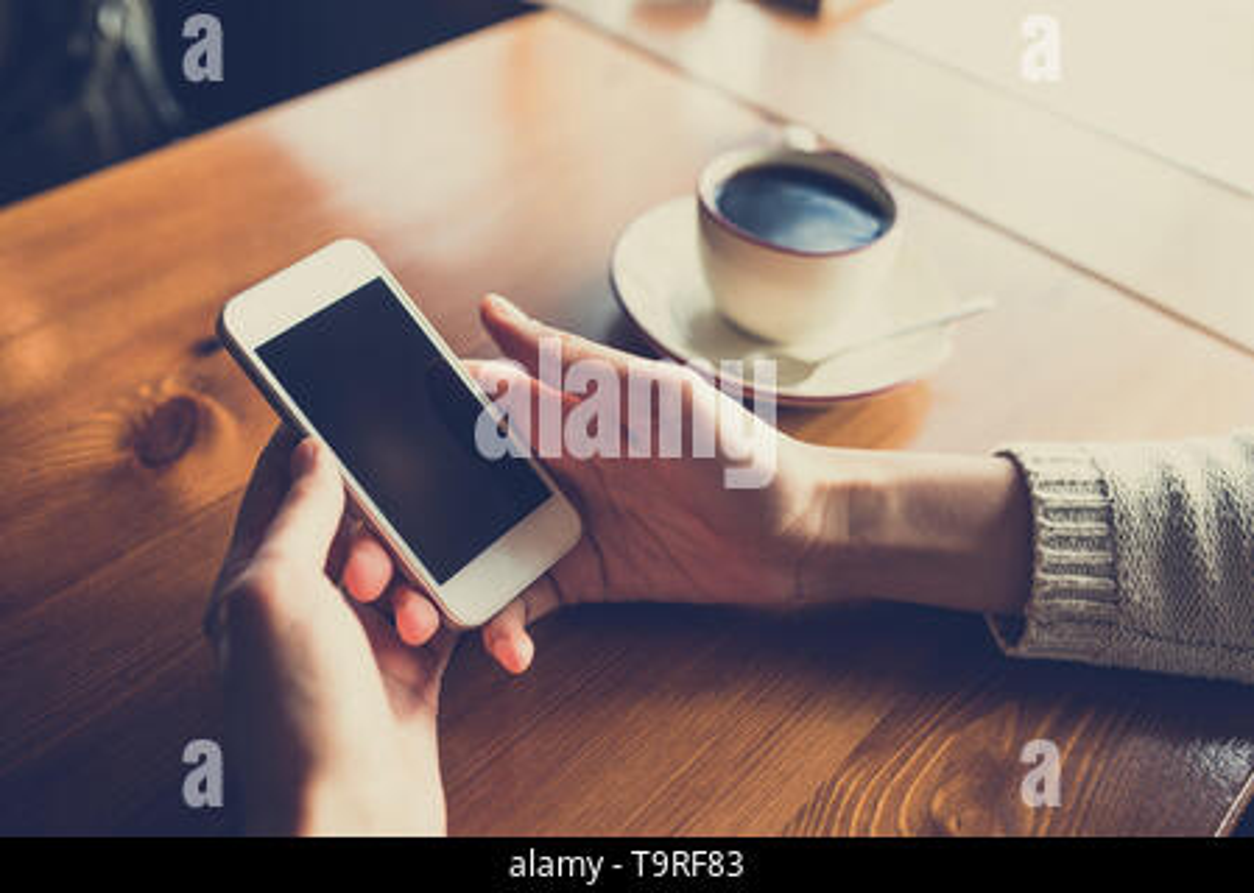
measured depth of the white smartphone:
46.3 cm
farther-by the spot at (551, 227) vs the spot at (895, 606):
12.1 cm
point-to-point distance the metal spoon at (850, 347)–the white smartphone at (400, 428):
18.2 cm
